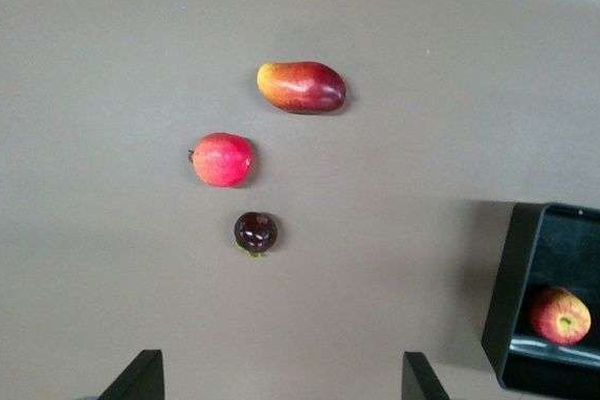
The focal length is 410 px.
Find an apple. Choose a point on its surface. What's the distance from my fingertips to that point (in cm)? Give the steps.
Where the fingertips would meet: pixel (282, 372), depth ≈ 16.4 cm
Apple: pixel (559, 314), depth ≈ 52.3 cm
Ahead = object depth - fingertip depth = 52.3 - 16.4 = 35.9 cm
Right of the fingertips ≈ 33.7 cm
Down from the fingertips ≈ 6.2 cm
Straight-line distance = √(ahead² + right² + down²) = √(35.9² + 33.7² + 6.2²) = 49.6 cm
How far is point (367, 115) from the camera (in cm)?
57.4
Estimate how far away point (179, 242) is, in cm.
62.8
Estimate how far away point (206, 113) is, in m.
0.596
